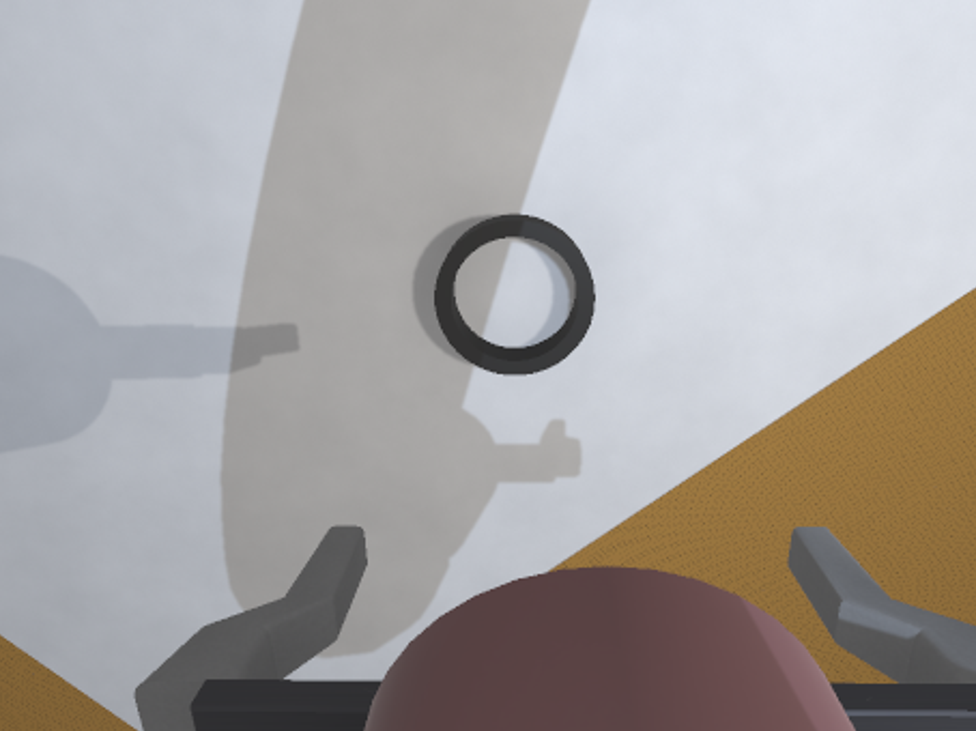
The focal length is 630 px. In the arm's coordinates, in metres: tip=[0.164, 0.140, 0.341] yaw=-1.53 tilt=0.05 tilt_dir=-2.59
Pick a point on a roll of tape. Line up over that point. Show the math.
Roll of tape: pixel (504, 353)
Going straight down, the gripper lands at: (539, 280)
Offset right in the picture ≈ -0.023 m
Offset up in the picture ≈ -0.043 m
Picture right, in the arm's axes = (cos(yaw), sin(yaw)) = (cos(-1.53), sin(-1.53)) = (0.041, -0.999)
Picture up, in the arm's axes = (-sin(yaw), cos(yaw)) = (0.999, 0.041)
Move = offset right × picture right + offset up × picture up = -0.023 × (0.041, -0.999) + (-0.043) × (0.999, 0.041) = (-0.044, 0.021) m
Goal = tip + move = (0.164, 0.140) + (-0.044, 0.021) = (0.120, 0.161) m
Distance to move = √((-0.044)² + 0.021²) = 0.049 m
Already lined up (within 0.02 m)? 0.049 ≥ 0.02, so no
